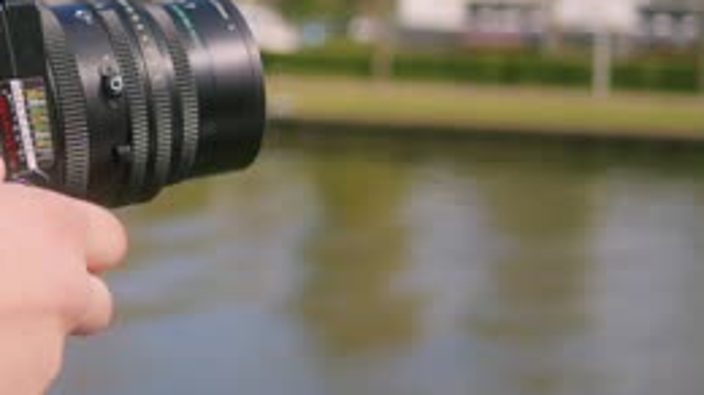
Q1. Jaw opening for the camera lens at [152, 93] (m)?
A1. Around 0.080 m across.

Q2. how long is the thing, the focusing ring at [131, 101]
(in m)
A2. Probably 0.083 m.

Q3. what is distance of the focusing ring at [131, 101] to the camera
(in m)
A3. Close to 0.838 m.

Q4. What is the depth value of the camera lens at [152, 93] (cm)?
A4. It's roughly 85.6 cm from the lens.

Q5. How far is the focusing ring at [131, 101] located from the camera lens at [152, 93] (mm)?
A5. About 21 mm apart.

